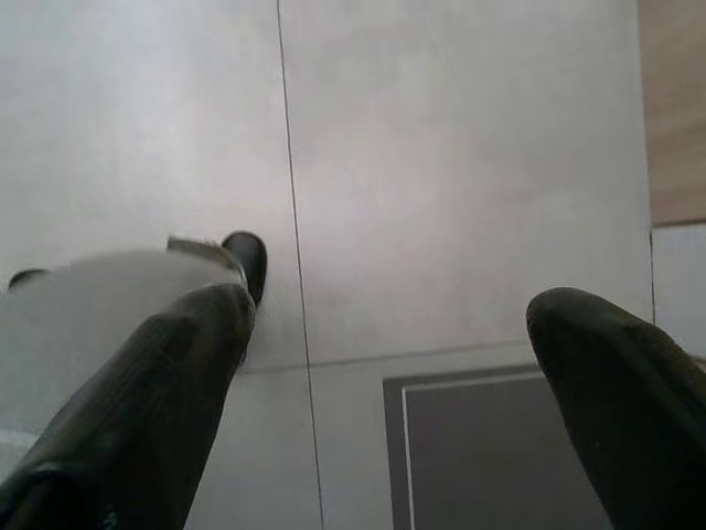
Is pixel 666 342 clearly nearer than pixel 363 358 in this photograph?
Yes

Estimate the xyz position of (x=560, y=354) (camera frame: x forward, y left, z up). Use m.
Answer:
(0.087, -0.041, -0.019)

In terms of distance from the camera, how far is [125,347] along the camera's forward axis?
2.77 inches

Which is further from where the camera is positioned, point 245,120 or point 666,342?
point 245,120

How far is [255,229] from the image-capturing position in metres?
0.615

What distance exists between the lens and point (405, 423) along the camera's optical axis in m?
0.641

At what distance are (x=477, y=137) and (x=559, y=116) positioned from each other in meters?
0.123

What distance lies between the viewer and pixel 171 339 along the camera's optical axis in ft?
0.231

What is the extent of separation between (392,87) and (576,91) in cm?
26.2

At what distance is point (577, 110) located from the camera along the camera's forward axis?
625 millimetres

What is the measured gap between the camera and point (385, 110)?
606 millimetres

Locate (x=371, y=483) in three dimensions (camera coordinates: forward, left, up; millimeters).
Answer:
(648, -25, -328)

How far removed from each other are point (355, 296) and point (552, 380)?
0.541 meters

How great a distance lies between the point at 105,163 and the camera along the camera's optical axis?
587mm

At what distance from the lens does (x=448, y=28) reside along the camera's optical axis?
1.958 ft

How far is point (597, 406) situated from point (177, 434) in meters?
0.069

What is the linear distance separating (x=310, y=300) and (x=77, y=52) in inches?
17.31

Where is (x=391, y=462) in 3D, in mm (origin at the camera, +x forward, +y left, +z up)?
(645, -54, -296)

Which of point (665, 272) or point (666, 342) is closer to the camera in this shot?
point (666, 342)

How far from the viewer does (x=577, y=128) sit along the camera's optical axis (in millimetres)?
627

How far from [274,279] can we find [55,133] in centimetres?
34.1
